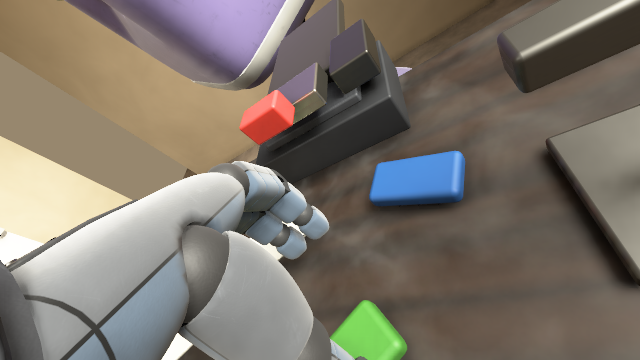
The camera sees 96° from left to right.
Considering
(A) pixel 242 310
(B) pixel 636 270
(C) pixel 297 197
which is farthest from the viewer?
(C) pixel 297 197

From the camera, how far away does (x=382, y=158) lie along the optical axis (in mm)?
210

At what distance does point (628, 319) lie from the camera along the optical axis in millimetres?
98

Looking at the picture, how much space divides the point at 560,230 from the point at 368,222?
96mm

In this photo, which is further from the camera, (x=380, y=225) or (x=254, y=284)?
(x=380, y=225)

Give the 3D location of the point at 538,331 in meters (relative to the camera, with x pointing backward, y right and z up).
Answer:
(-0.110, 0.083, -0.057)

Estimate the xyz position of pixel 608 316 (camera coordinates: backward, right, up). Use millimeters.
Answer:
(-101, 101, -48)

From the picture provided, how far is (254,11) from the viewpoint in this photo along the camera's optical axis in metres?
0.407

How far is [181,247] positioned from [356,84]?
6.57 inches

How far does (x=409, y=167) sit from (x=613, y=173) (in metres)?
0.087

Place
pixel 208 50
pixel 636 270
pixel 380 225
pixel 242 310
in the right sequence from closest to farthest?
1. pixel 242 310
2. pixel 636 270
3. pixel 380 225
4. pixel 208 50

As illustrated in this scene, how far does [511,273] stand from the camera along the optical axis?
4.92 inches

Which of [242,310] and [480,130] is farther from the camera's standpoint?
[480,130]

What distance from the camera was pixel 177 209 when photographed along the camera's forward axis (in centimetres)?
7.2

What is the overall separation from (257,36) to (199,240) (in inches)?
16.60

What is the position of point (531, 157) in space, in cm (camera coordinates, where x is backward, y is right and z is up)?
(-14.6, 10.7, 1.1)

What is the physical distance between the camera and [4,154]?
57.41 inches

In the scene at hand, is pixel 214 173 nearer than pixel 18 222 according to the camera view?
Yes

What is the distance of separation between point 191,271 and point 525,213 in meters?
0.142

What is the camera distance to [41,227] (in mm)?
1471

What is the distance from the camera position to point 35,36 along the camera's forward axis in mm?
1603

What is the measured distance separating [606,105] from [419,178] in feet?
0.298

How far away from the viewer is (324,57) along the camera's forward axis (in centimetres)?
23.0
